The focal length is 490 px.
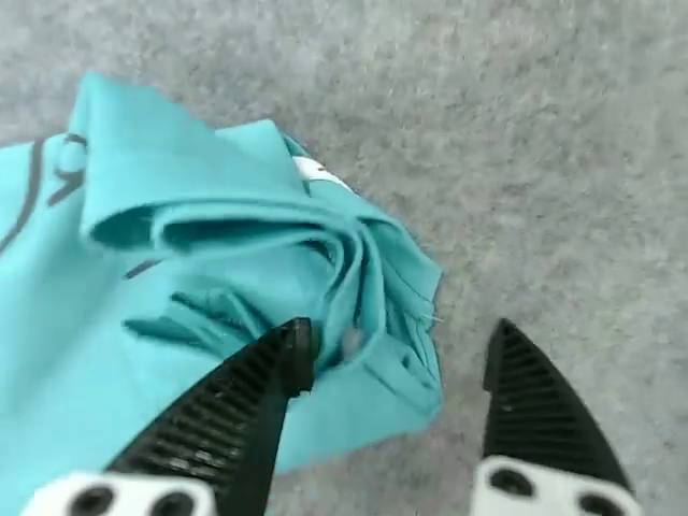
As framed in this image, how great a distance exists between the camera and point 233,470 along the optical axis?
0.081 metres

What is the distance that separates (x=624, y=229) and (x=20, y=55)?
214 millimetres

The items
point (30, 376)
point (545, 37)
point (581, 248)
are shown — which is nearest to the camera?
point (30, 376)

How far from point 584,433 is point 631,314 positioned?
13.1 cm

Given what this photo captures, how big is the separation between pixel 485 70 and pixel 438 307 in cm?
8.5

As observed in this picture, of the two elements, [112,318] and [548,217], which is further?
[548,217]

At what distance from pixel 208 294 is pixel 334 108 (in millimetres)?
73

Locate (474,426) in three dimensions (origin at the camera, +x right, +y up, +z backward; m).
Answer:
(0.058, -0.070, -0.200)

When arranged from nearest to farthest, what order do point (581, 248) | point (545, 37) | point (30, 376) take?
point (30, 376)
point (545, 37)
point (581, 248)

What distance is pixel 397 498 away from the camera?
20.6 cm

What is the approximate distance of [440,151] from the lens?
170 mm

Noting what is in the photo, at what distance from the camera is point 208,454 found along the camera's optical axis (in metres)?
0.084

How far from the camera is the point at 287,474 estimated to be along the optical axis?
0.197m

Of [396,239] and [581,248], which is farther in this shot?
[581,248]

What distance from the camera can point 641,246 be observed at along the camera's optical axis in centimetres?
18.8

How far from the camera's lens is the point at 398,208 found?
17.4cm

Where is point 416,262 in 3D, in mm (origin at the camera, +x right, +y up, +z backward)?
(29, -3, -166)

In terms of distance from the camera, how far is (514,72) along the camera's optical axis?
16.6 centimetres

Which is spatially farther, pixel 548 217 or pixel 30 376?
pixel 548 217

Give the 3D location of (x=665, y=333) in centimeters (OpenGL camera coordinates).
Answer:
(13.6, -3.2, -19.9)

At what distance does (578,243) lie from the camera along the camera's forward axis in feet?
0.606

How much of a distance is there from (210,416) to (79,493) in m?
0.025

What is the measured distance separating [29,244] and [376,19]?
12.3 centimetres
